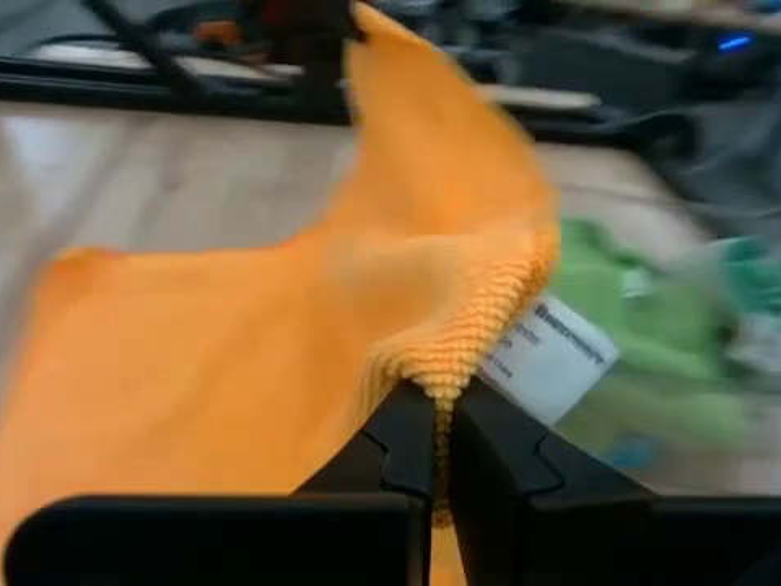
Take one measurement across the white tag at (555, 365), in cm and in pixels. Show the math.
True size ≈ 2.0 cm
Opposite edges: (511, 327), (586, 391)
Size in the image = √((586 - 511)² + (391 - 327)²) = 99 px
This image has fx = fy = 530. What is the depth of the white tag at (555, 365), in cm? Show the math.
Depth = focal length · true size / size in the image = 530 · 2.0 / 99 = 10.7 cm
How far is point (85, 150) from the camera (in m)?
0.475
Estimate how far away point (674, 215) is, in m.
0.515
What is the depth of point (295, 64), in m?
0.558
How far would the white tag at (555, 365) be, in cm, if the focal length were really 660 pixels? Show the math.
Depth = focal length · true size / size in the image = 660 · 2.0 / 99 = 13.3 cm
